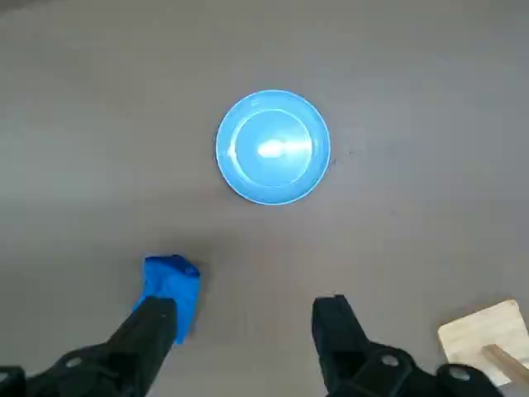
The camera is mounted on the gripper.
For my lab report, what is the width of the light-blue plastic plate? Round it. about 8 inches
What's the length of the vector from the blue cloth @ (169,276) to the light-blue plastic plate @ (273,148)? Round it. about 11 inches
